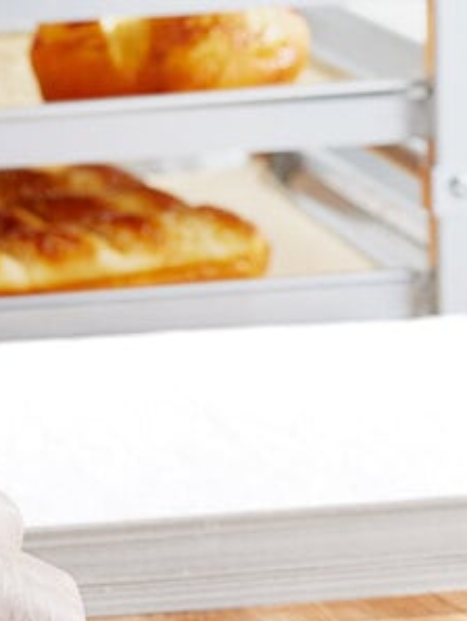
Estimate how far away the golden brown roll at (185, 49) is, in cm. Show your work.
Opposite edges: (30, 65), (310, 44)
Real size ≈ 16.6 cm
Apparent size = √((310 - 30)² + (65 - 44)²) = 281 px
Focal length ≈ 5260 px
Distance from the camera = focal length × real size / apparent size = 5260 × 16.6 / 281 = 310.7 cm
